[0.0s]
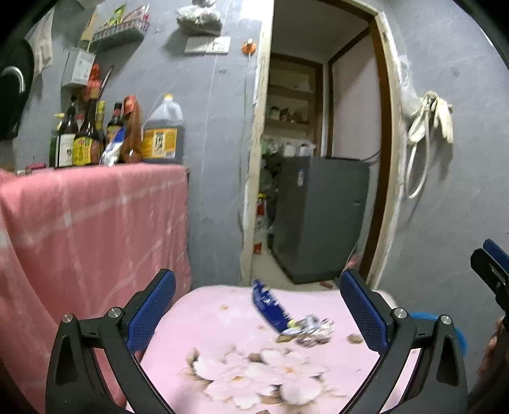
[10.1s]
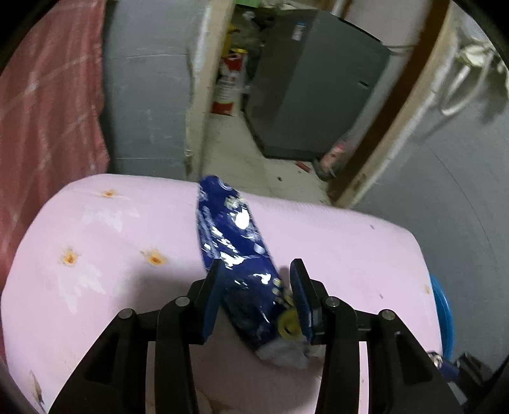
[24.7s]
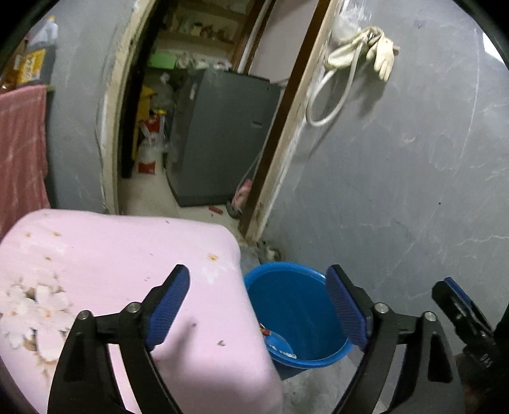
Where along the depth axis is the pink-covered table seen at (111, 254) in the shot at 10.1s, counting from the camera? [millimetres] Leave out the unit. 100
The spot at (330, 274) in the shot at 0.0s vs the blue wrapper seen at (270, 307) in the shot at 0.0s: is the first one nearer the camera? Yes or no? No.
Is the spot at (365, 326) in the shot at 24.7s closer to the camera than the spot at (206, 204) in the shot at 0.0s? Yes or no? Yes.
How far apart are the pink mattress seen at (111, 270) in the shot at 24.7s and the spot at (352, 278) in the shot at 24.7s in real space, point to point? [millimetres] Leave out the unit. 765
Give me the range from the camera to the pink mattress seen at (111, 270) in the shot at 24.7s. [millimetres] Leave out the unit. 196
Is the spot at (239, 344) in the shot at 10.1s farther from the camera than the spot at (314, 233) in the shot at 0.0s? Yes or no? No.
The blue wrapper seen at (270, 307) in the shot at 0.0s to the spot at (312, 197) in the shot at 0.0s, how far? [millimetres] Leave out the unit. 874
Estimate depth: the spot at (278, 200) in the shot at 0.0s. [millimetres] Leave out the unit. 1561
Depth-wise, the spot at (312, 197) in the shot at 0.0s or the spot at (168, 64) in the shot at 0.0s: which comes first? spot at (168, 64) in the shot at 0.0s
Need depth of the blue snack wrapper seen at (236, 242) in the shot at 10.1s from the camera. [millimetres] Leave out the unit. 126
